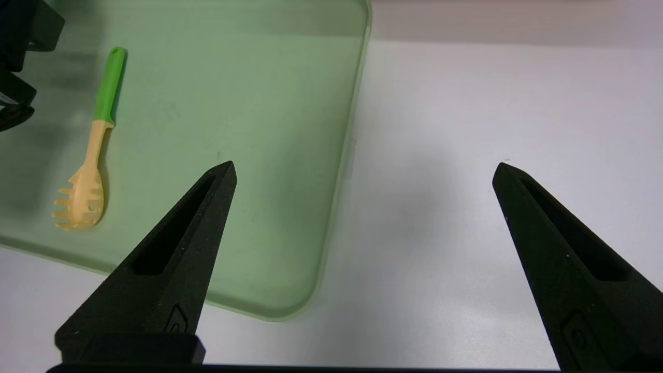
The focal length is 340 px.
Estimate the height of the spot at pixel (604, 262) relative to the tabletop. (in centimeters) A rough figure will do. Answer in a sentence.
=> Its height is 15 cm.
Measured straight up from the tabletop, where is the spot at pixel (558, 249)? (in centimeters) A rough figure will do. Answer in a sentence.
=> Its height is 15 cm.
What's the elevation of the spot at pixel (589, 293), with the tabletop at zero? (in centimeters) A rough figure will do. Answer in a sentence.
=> It's 16 cm up.
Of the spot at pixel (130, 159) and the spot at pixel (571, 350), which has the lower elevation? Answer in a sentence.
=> The spot at pixel (130, 159) is lower.
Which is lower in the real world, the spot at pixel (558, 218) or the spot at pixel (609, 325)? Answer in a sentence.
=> The spot at pixel (558, 218) is lower.
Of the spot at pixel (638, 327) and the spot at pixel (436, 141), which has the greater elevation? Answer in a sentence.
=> It's the spot at pixel (638, 327).
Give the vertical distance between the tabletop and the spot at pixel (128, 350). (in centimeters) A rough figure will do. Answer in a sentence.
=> Its height is 19 cm.
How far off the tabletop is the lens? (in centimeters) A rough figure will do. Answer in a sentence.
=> It's 24 cm up.
